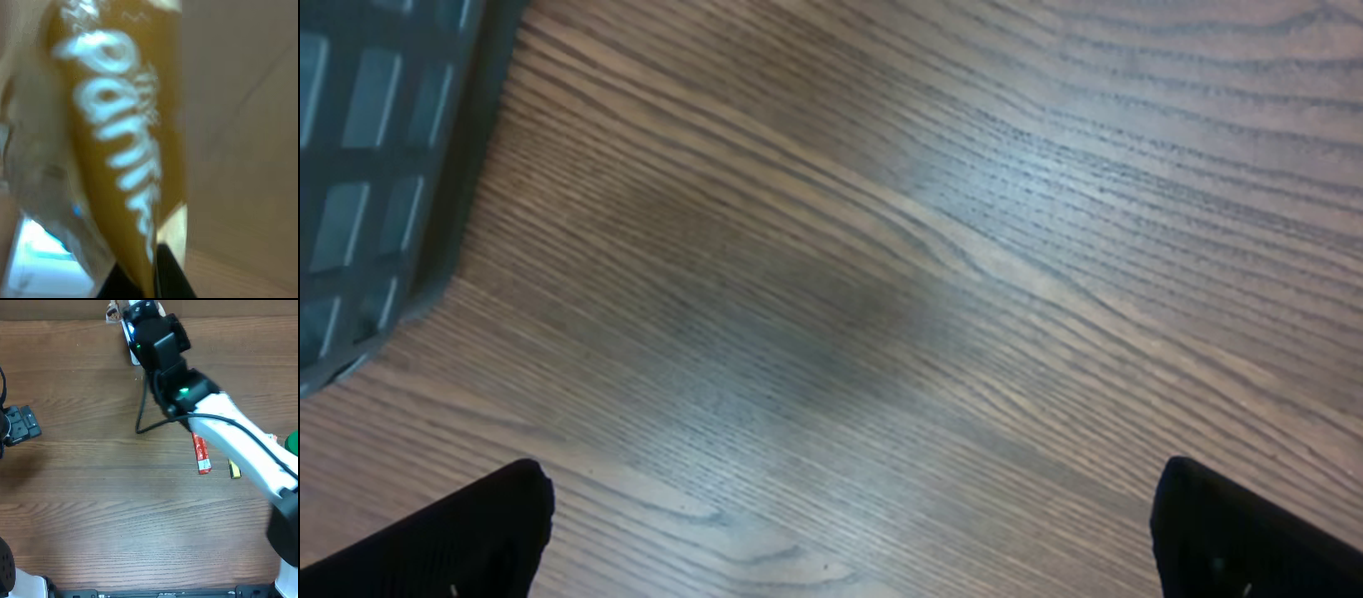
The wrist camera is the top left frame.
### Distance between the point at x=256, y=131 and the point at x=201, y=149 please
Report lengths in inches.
I get 2.6 in.

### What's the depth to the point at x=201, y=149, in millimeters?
It's roughly 348 mm from the lens.

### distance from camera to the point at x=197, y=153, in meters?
Maybe 0.353 m.

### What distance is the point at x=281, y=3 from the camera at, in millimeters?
Close to 238 mm.

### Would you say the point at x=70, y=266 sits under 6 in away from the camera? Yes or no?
No.

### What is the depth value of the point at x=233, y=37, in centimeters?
About 26.3 cm from the camera.

